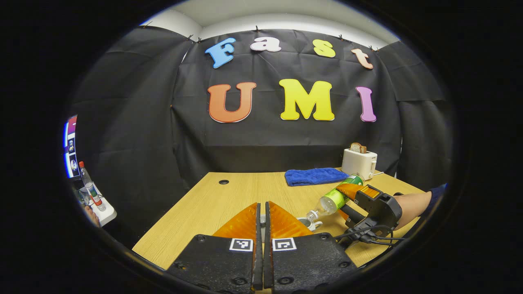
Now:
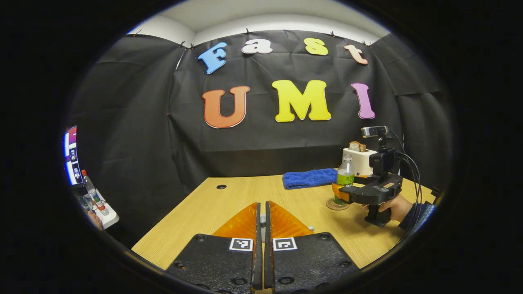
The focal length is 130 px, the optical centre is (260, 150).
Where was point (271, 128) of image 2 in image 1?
[275, 125]
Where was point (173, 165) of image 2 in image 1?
[174, 159]
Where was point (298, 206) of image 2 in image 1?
[300, 203]
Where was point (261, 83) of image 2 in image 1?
[268, 80]
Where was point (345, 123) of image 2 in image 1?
[347, 125]
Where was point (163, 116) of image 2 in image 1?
[166, 108]
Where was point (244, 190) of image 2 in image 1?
[246, 186]
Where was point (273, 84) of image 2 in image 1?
[280, 82]
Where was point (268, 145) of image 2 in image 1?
[272, 142]
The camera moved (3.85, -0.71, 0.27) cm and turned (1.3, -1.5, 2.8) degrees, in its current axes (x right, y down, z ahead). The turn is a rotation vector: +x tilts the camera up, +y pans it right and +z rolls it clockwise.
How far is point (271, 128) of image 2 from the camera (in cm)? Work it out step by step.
Same point in image 1: (275, 125)
Lens distortion: small
Without the rotation = (275, 125) rotated by (-1.3, 1.5, -2.8) degrees = (277, 127)
Shift in x = 277 - 271 = 6 px, too small to triangulate
Depth by eye ≈ 71.7 cm
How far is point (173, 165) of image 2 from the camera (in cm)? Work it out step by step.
Same point in image 1: (174, 159)
Lens distortion: too large to triangulate
Depth by eye ≈ 73.4 cm
